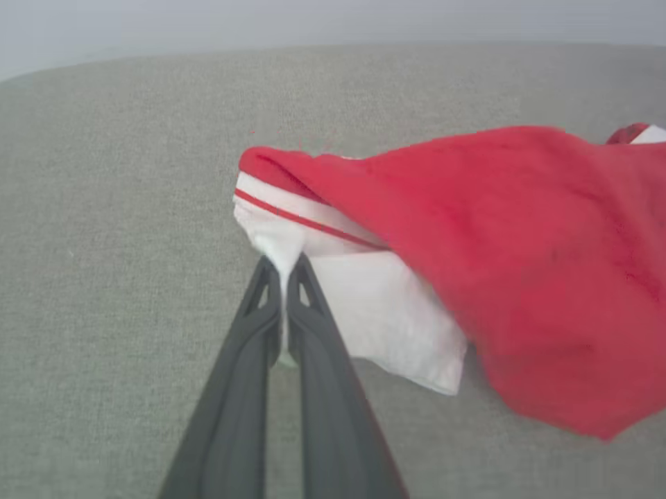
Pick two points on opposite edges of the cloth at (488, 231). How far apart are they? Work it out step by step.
Real span ≈ 12.5 cm
Edge pixels: (486, 131), (492, 385)
Span in pixels = √((492 − 486)² + (385 − 131)²) = 254 px
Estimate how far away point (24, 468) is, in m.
0.157
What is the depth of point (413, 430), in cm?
16.4
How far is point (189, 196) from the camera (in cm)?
23.7
